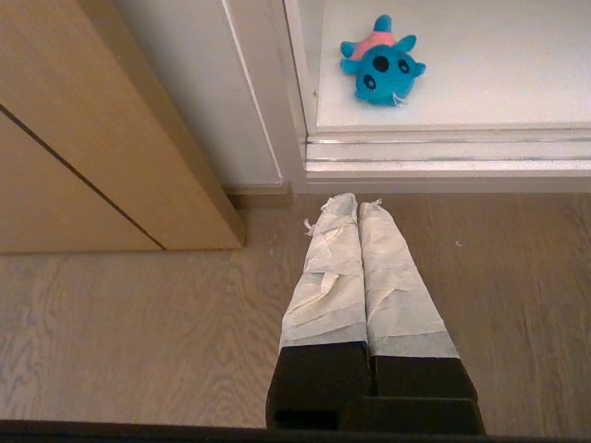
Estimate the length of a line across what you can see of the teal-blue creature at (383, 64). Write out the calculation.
Real size: about 14.3 cm
Opposite edges: (355, 84), (415, 43)
Apparent size = sqrt((415 - 355)^2 + (84 - 43)^2) = 73 px
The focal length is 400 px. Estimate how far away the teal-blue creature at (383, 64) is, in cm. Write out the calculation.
Distance = focal length * real size / apparent size = 400 * 14.3 / 73 = 78.4 cm
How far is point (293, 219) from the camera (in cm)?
77.4
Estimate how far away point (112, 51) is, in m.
0.347
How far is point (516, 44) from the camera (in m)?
0.815
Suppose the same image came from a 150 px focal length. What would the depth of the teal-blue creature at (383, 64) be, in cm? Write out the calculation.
Distance = focal length * real size / apparent size = 150 * 14.3 / 73 = 29.4 cm
